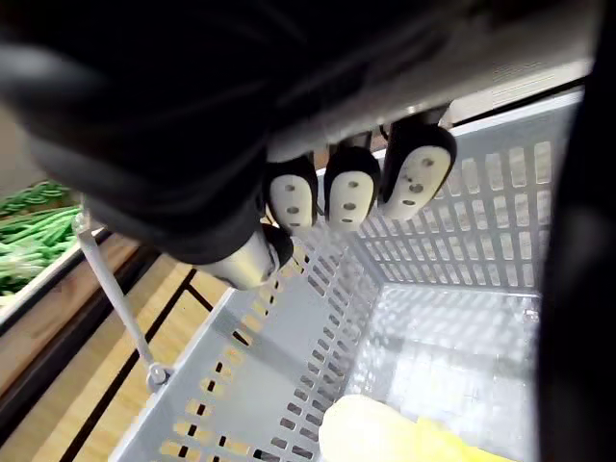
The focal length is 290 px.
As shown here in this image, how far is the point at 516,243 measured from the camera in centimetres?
24.3

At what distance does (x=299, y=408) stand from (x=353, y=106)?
0.280 meters

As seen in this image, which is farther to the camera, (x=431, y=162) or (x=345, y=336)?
(x=345, y=336)

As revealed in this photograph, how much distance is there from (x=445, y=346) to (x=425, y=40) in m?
0.309

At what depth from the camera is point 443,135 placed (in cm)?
8.1

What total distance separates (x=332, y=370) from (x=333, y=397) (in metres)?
0.028

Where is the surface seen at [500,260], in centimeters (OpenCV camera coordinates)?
(18.2, 1.7, 26.4)

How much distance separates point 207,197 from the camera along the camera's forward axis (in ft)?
0.201

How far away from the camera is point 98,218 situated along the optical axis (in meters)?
0.068

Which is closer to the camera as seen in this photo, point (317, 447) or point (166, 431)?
point (166, 431)

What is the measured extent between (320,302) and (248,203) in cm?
24.5

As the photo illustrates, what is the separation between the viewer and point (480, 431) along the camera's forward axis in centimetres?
23.9

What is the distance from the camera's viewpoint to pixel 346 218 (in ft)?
0.349

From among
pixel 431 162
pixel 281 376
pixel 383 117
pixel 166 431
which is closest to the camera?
pixel 383 117

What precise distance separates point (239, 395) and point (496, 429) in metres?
0.210

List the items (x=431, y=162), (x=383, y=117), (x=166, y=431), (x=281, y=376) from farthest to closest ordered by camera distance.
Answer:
1. (x=281, y=376)
2. (x=166, y=431)
3. (x=431, y=162)
4. (x=383, y=117)

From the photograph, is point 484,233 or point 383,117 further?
point 484,233

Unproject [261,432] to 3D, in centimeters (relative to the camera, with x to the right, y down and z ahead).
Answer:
(-3.3, 15.9, 24.2)

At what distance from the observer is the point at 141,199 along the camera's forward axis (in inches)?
2.27

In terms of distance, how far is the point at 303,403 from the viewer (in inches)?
10.79

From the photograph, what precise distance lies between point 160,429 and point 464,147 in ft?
0.919

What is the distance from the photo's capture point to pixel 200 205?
63 mm

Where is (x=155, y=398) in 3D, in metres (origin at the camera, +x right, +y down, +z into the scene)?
(-0.095, 0.103, 0.190)
